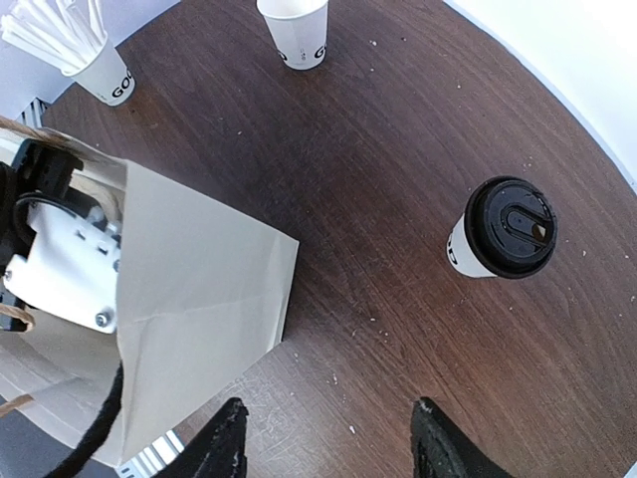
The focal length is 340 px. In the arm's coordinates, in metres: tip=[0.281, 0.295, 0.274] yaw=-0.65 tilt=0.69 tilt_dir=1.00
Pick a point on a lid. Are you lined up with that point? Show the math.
Lid: at (512, 223)
Spot straight below the gripper: (345, 354)
Gap right in the image ≈ 0.142 m
Gap up in the image ≈ 0.102 m
Image right, in the arm's axes = (cos(yaw), sin(yaw)) = (cos(-0.65), sin(-0.65)) = (0.796, -0.605)
Image up, in the arm's axes = (-sin(yaw), cos(yaw)) = (0.605, 0.796)
Move = gap right × image right + gap up × image up = 0.142 × (0.796, -0.605) + 0.102 × (0.605, 0.796) = (0.175, -0.005) m
New position = tip + move = (0.281, 0.295) + (0.175, -0.005) = (0.456, 0.290) m
Length of the move = √(0.175² + (-0.005)²) = 0.175 m
Lined up (within 0.02 m)? 0.175 ≥ 0.02, so no
